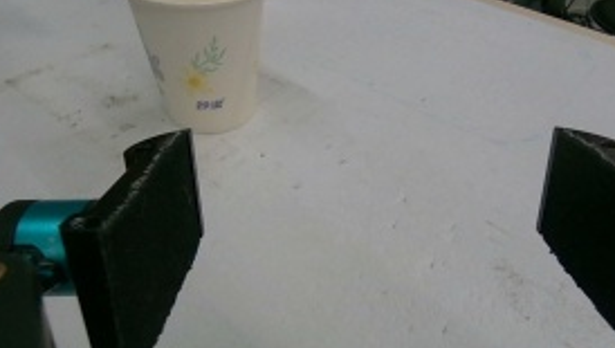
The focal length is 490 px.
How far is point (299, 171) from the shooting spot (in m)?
0.264

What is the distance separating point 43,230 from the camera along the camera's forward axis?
81mm

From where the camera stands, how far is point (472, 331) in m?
0.193

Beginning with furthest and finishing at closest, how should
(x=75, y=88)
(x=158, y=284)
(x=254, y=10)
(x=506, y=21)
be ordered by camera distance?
1. (x=506, y=21)
2. (x=75, y=88)
3. (x=254, y=10)
4. (x=158, y=284)

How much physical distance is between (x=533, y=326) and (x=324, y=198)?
0.368 ft

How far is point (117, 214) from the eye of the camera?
7.7 centimetres

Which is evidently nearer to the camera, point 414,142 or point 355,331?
point 355,331

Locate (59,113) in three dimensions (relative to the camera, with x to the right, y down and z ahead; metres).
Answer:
(-0.147, -0.036, 0.299)

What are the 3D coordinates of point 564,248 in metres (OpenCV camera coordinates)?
(0.055, 0.016, 0.101)

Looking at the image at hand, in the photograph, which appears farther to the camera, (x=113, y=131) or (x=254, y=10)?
(x=113, y=131)

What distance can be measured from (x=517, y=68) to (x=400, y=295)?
233mm

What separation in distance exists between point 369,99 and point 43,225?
10.22 inches

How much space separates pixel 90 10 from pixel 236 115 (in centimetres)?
21.0

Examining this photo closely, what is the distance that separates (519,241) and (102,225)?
207mm

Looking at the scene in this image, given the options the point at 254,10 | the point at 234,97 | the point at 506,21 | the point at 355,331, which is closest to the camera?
the point at 355,331

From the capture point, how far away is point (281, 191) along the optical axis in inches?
9.92

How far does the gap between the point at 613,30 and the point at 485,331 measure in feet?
3.313

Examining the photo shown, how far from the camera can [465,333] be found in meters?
0.192

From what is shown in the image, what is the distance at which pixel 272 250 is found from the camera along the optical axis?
223 millimetres

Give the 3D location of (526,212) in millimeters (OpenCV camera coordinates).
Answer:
(113, 20, 245)

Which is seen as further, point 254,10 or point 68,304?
point 254,10

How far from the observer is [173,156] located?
10.0 centimetres

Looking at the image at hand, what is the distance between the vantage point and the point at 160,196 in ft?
0.303
